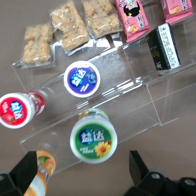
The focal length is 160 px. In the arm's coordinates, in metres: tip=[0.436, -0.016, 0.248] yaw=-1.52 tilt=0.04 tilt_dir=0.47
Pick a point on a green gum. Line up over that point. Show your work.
Green gum: pixel (93, 139)
Where the gripper would land: (86, 142)
Offset right in the picture ≈ 0.008 m
Offset up in the picture ≈ 0.003 m
Picture right, in the arm's axes = (cos(yaw), sin(yaw)) = (cos(-1.52), sin(-1.52)) = (0.051, -0.999)
Picture up, in the arm's axes = (-sin(yaw), cos(yaw)) = (0.999, 0.051)
Move = offset right * picture right + offset up * picture up = 0.008 * (0.051, -0.999) + 0.003 * (0.999, 0.051) = (0.003, -0.008) m
Goal = tip + move = (0.436, -0.016) + (0.003, -0.008) = (0.439, -0.024) m
Distance to move = sqrt(0.003^2 + (-0.008)^2) = 0.009 m
Lined up before moving (within 0.02 m)? 0.009 < 0.02, so yes
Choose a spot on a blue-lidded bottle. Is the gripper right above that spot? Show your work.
Blue-lidded bottle: pixel (81, 79)
Where the gripper would land: (86, 142)
Offset right in the picture ≈ -0.010 m
Offset up in the picture ≈ 0.074 m
Picture right, in the arm's axes = (cos(yaw), sin(yaw)) = (cos(-1.52), sin(-1.52)) = (0.051, -0.999)
Picture up, in the arm's axes = (-sin(yaw), cos(yaw)) = (0.999, 0.051)
Move = offset right * picture right + offset up * picture up = -0.010 * (0.051, -0.999) + 0.074 * (0.999, 0.051) = (0.073, 0.014) m
Goal = tip + move = (0.436, -0.016) + (0.073, 0.014) = (0.509, -0.002) m
Distance to move = sqrt(0.073^2 + 0.014^2) = 0.074 m
Lined up (within 0.02 m)? 0.074 >= 0.02, so no
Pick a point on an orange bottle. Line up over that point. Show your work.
Orange bottle: pixel (40, 173)
Where the gripper would land: (86, 142)
Offset right in the picture ≈ -0.066 m
Offset up in the picture ≈ -0.054 m
Picture right, in the arm's axes = (cos(yaw), sin(yaw)) = (cos(-1.52), sin(-1.52)) = (0.051, -0.999)
Picture up, in the arm's axes = (-sin(yaw), cos(yaw)) = (0.999, 0.051)
Move = offset right * picture right + offset up * picture up = -0.066 * (0.051, -0.999) + (-0.054) * (0.999, 0.051) = (-0.057, 0.063) m
Goal = tip + move = (0.436, -0.016) + (-0.057, 0.063) = (0.379, 0.047) m
Distance to move = sqrt((-0.057)^2 + 0.063^2) = 0.085 m
Lined up before moving (within 0.02 m)? 0.085 >= 0.02, so no
